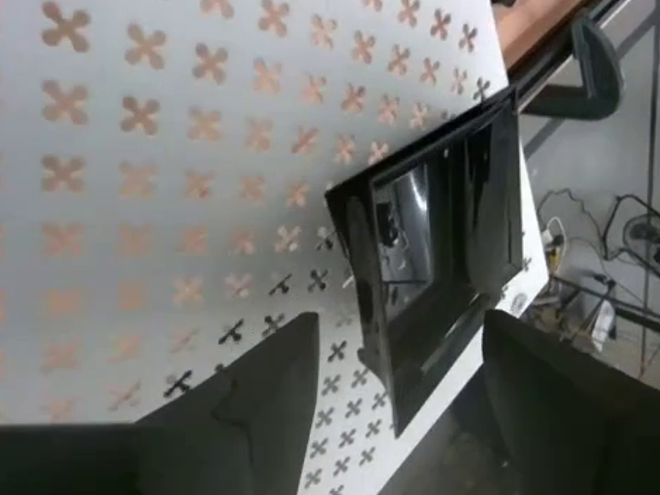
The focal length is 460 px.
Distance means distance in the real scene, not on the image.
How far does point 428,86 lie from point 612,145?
2.653 metres

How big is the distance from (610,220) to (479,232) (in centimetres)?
290.6

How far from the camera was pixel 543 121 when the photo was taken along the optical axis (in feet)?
6.057

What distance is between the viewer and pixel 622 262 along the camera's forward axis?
2.839 m

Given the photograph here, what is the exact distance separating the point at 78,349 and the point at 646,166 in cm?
324.8

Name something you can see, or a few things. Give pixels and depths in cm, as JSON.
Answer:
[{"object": "square black plate", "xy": [443, 236], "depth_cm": 12.5}]

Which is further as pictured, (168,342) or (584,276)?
(584,276)

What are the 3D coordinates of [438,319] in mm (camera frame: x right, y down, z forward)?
(30, 20, 124)

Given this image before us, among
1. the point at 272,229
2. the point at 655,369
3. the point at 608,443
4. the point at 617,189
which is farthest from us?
the point at 655,369

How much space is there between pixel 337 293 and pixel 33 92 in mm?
78

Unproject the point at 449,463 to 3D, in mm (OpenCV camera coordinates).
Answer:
(603, 1087, 2244)

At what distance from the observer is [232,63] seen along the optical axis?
0.088m

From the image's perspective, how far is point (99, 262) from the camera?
0.283 feet

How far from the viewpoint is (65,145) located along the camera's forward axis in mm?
77

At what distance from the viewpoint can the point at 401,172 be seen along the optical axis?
108 mm

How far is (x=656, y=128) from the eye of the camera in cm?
254.0

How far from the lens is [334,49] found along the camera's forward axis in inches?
3.94

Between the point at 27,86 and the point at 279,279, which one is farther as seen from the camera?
the point at 279,279
